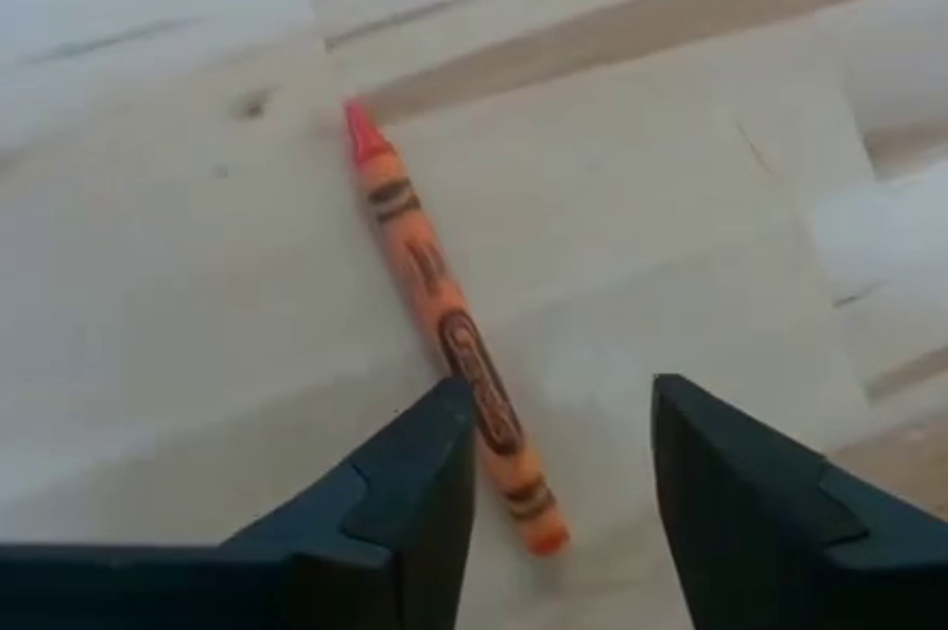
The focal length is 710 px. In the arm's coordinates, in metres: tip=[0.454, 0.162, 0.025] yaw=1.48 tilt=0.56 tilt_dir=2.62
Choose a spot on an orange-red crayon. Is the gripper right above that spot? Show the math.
Orange-red crayon: at (431, 292)
Going straight down, the gripper lands at: (522, 408)
Gap right in the picture ~ -0.018 m
Gap up in the picture ~ 0.021 m
Picture right, in the arm's axes = (cos(yaw), sin(yaw)) = (cos(1.48), sin(1.48)) = (0.091, 0.996)
Picture up, in the arm's axes = (-sin(yaw), cos(yaw)) = (-0.996, 0.091)
Move = gap right * picture right + gap up * picture up = -0.018 * (0.091, 0.996) + 0.021 * (-0.996, 0.091) = (-0.023, -0.016) m
Goal = tip + move = (0.454, 0.162) + (-0.023, -0.016) = (0.431, 0.146) m
Length of the move = sqrt((-0.023)**2 + (-0.016)**2) = 0.028 m
Lined up (within 0.02 m)? 0.028 >= 0.02, so no
